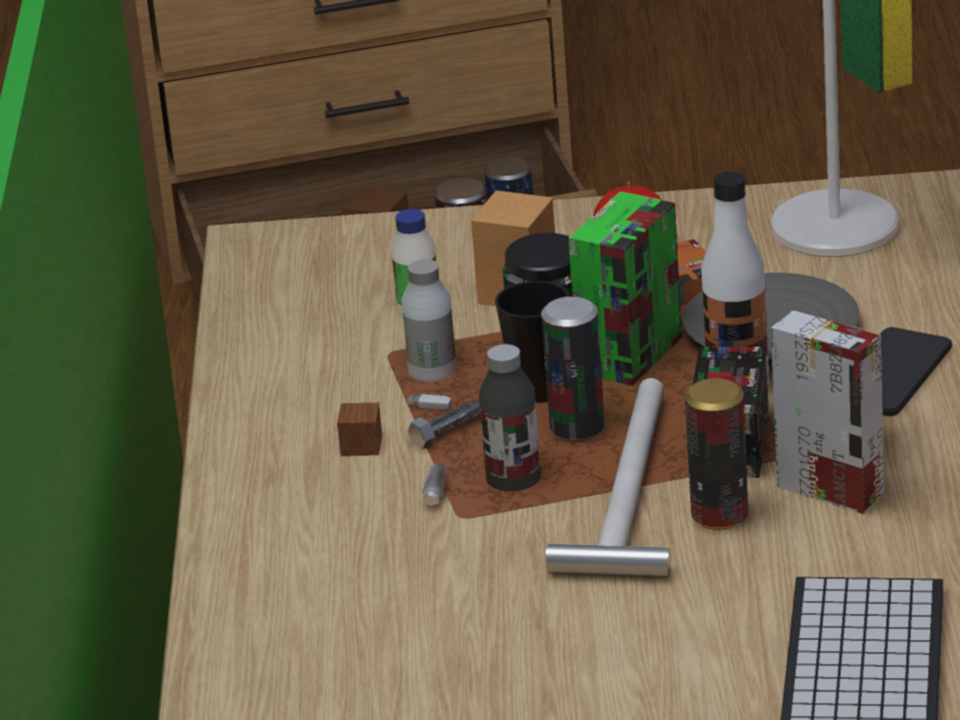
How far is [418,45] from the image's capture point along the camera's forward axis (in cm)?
493.9

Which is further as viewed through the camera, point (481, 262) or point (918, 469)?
point (481, 262)

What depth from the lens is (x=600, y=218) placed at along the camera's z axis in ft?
11.30

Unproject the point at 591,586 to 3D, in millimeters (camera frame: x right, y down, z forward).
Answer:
(100, 203, 3165)

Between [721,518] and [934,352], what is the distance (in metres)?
0.36

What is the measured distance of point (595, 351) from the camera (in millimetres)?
3341

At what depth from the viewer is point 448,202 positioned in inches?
193.89

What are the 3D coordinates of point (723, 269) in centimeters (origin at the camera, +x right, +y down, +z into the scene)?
(23.1, -8.6, 335.0)

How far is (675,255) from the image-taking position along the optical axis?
3488 mm

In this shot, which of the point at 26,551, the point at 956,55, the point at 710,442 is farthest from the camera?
the point at 956,55

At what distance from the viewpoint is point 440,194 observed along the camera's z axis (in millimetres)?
4939

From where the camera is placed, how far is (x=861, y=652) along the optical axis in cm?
301.8

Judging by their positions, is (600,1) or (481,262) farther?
(600,1)

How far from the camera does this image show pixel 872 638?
3.03 metres

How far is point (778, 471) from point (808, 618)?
24.1 cm

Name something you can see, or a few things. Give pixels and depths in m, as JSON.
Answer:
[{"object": "plug", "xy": [434, 484], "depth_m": 3.297}]

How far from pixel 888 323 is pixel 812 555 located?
427 mm

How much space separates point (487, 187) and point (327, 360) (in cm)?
144.8
